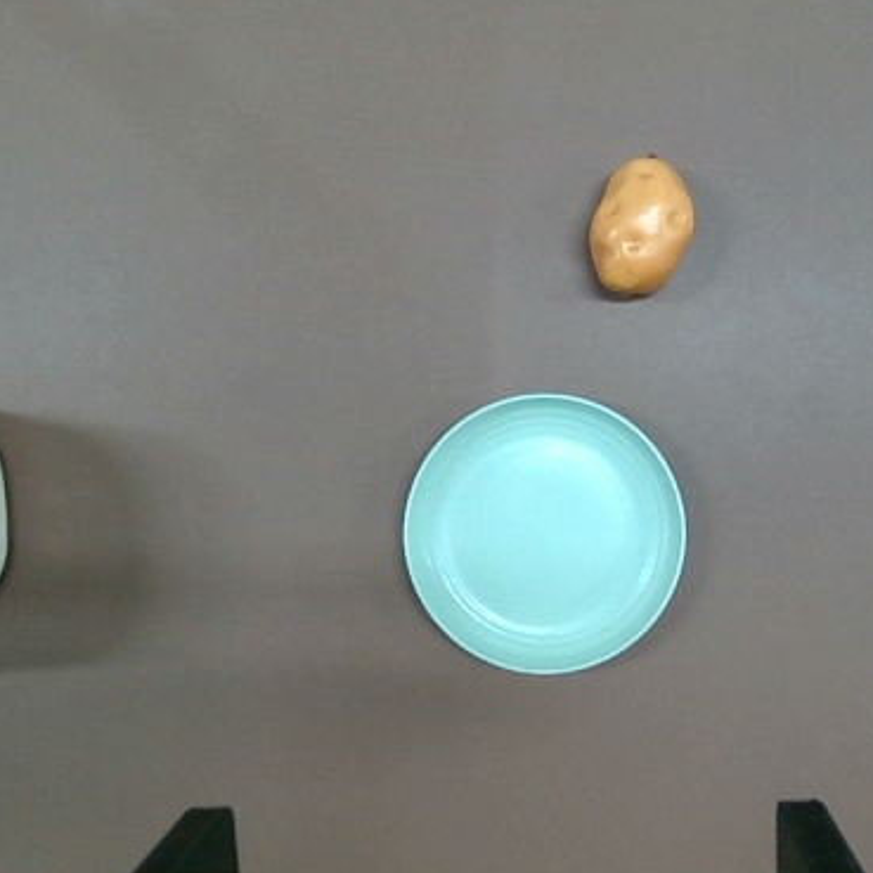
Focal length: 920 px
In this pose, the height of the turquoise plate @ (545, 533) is 20 mm.
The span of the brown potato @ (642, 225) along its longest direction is 90 mm.
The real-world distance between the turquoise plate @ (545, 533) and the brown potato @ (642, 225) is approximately 222 mm.
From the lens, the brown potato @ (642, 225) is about 598 mm away.
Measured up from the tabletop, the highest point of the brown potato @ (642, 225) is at 53 mm.
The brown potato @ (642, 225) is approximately 63 mm in width.
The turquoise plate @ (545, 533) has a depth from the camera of 655 mm.
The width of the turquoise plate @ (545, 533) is 196 mm.
